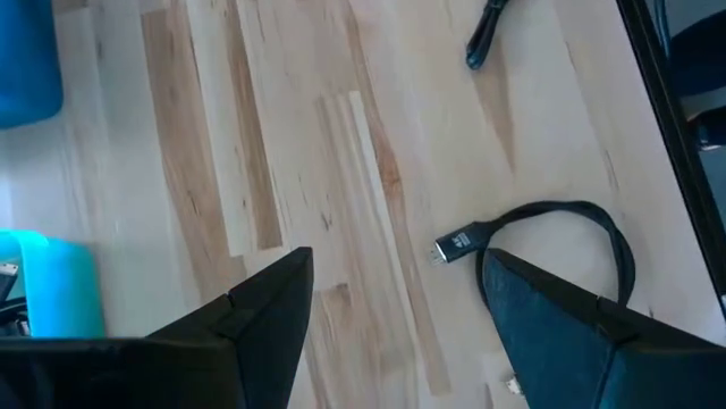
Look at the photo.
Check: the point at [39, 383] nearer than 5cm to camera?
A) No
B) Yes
B
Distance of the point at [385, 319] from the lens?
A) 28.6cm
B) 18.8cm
A
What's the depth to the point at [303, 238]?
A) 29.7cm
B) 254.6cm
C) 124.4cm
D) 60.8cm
A
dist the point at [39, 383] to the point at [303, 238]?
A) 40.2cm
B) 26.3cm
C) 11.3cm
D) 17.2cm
B
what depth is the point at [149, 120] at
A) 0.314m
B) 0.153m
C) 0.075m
A
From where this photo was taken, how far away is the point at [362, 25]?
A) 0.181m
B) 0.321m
B
